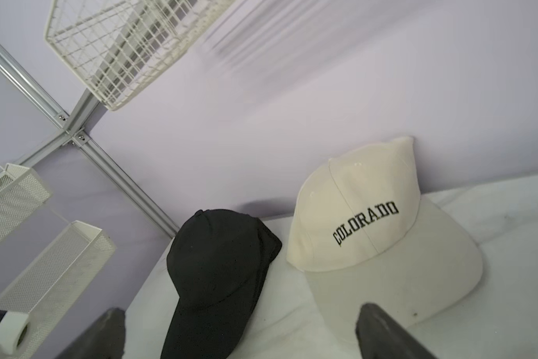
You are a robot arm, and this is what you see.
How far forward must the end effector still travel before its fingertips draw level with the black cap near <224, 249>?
23.5 cm

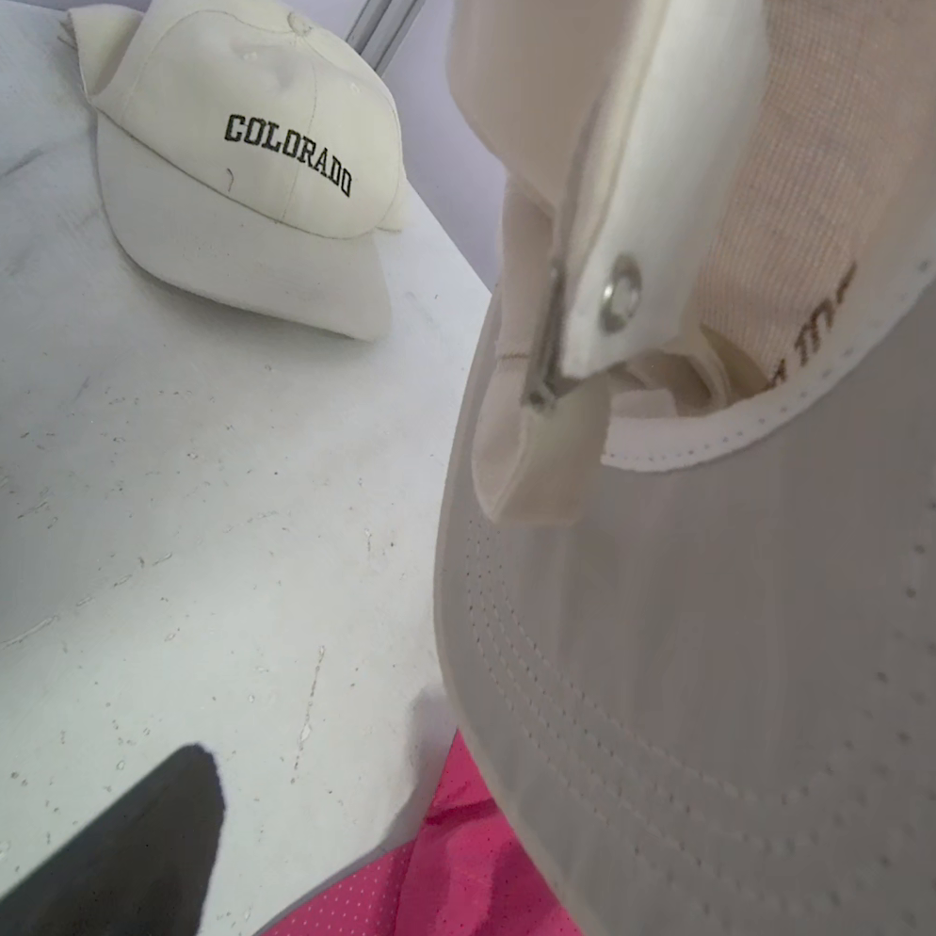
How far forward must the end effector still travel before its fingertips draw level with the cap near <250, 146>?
33.9 cm

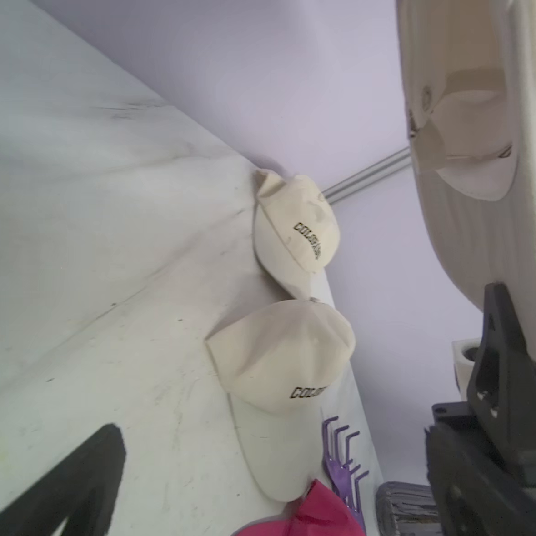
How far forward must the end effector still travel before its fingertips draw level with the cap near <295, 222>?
41.4 cm

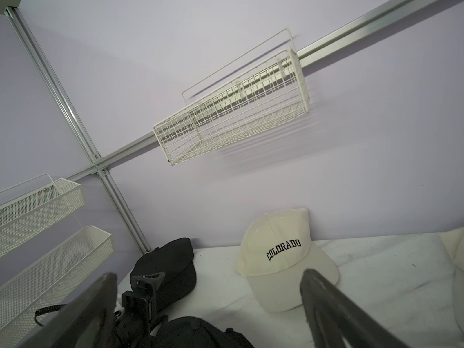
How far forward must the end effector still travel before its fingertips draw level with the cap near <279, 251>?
25.1 cm

